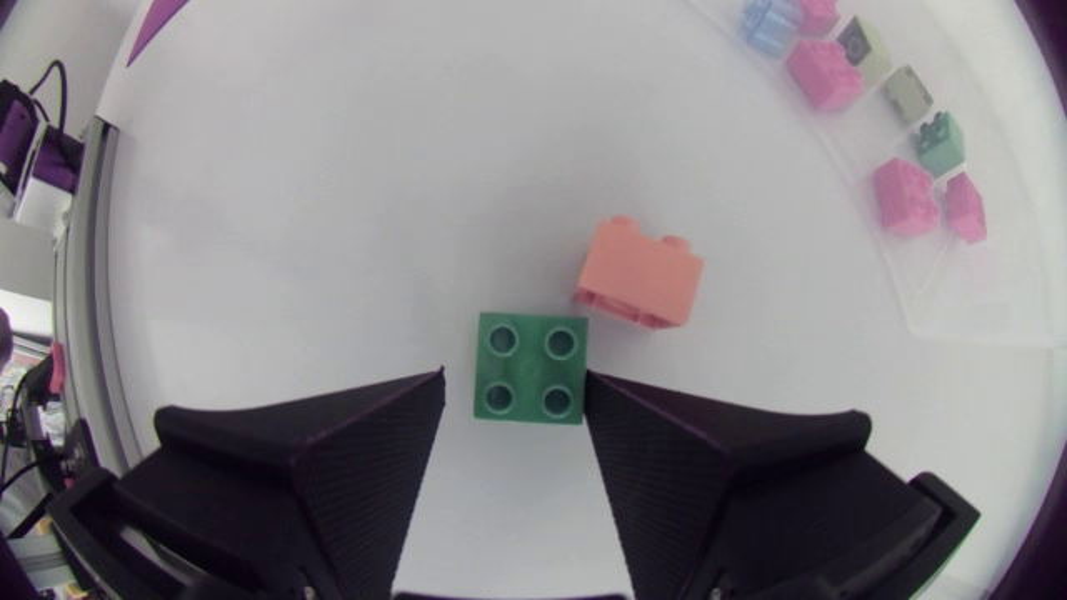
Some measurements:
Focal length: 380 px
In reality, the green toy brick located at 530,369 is 30mm wide.
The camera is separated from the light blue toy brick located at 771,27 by 112mm.
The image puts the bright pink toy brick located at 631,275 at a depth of 95mm.
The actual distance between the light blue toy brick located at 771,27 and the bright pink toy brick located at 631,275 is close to 140mm.
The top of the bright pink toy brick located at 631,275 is 31mm above the tabletop.
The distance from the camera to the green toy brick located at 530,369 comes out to 103mm.
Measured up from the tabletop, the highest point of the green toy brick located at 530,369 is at 22mm.
